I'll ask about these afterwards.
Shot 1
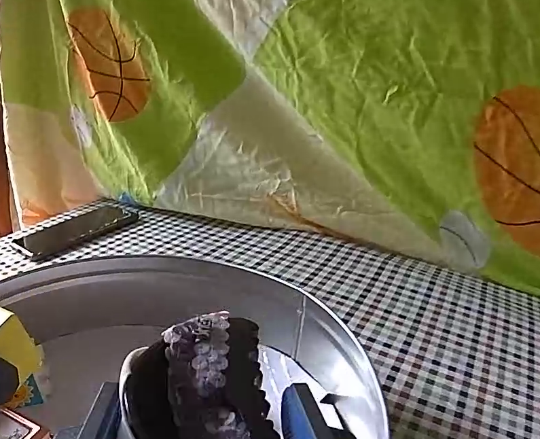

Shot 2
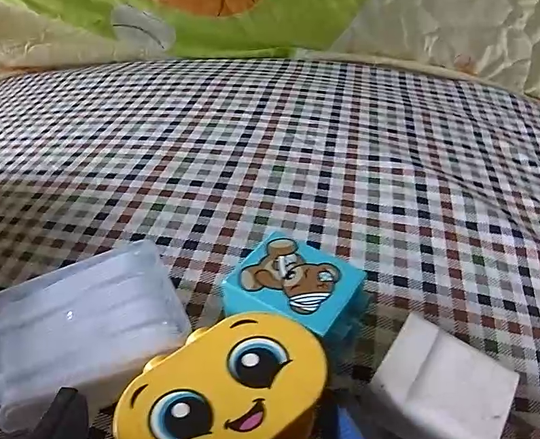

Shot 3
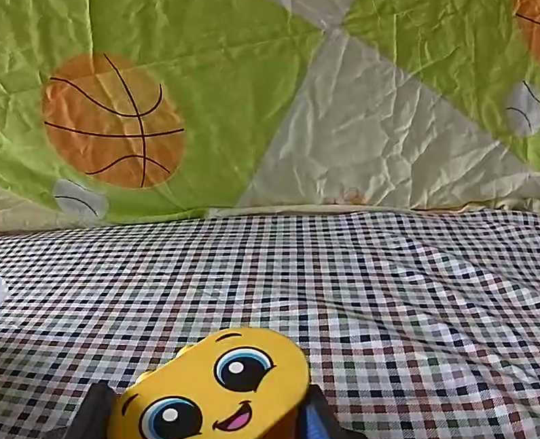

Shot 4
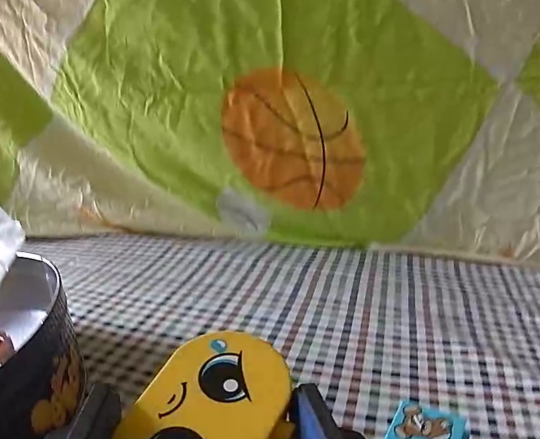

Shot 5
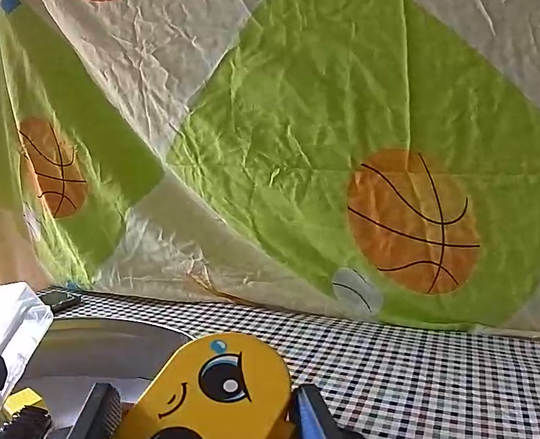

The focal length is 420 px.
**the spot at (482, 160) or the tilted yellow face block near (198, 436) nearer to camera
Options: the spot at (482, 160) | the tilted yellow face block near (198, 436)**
the tilted yellow face block near (198, 436)

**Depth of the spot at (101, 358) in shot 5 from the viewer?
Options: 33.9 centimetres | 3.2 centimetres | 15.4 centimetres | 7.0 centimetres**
33.9 centimetres

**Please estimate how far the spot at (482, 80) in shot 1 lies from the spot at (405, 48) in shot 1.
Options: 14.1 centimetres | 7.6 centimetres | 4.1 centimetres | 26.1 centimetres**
7.6 centimetres

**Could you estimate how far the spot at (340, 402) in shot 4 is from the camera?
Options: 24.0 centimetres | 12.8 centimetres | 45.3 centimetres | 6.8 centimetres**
24.0 centimetres

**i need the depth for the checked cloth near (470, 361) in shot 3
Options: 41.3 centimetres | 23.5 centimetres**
23.5 centimetres

